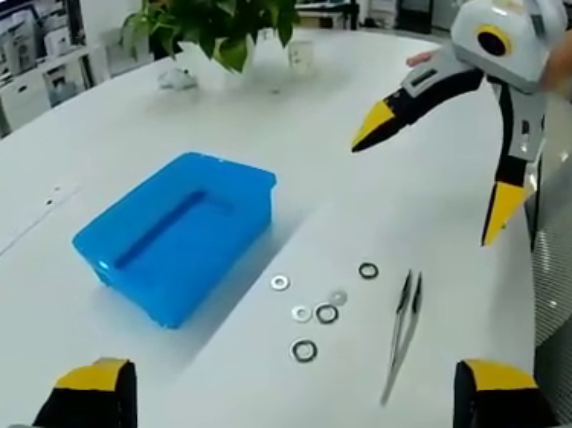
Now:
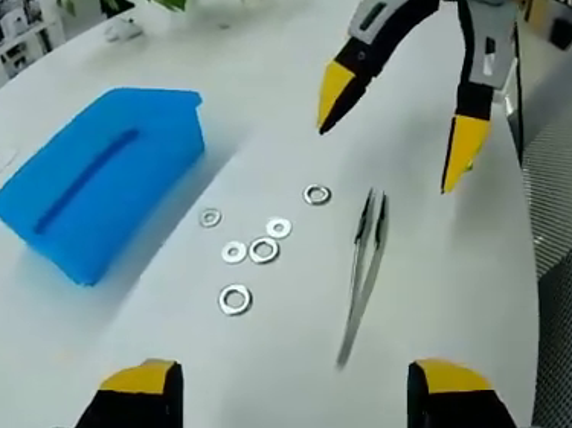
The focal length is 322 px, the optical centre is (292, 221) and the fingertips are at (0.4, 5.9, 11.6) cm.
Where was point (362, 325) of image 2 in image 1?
[399, 374]
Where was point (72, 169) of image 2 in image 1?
[148, 220]
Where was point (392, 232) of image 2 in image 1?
[425, 304]
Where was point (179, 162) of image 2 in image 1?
[251, 231]
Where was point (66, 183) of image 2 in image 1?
[142, 231]
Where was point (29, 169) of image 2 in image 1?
[111, 215]
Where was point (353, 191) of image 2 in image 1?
[395, 269]
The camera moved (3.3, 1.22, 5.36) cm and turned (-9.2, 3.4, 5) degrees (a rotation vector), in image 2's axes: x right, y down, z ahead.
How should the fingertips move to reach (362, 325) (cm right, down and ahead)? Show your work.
Same point in image 1: (399, 374)
Lens distortion: too large to triangulate
Depth ≈ 16.4 cm
Right of the camera ≈ 3.7 cm
Down from the camera ≈ 5.6 cm
Offset = (right, down, depth) - fingertips = (3.7, 5.6, 16.4) - (0.4, 5.9, 11.6) = (3.3, -0.3, 4.8) cm
Would closing now pinch that exact spot? no
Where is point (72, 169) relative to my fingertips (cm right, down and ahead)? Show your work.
Same point in image 1: (148, 220)
Lens distortion: too large to triangulate
Depth ≈ 24.5 cm
Right of the camera ≈ -20.4 cm
Down from the camera ≈ -4.8 cm
Offset = (right, down, depth) - fingertips = (-20.4, -4.8, 24.5) - (0.4, 5.9, 11.6) = (-20.8, -10.7, 12.9) cm
Would closing now pinch that exact spot? no
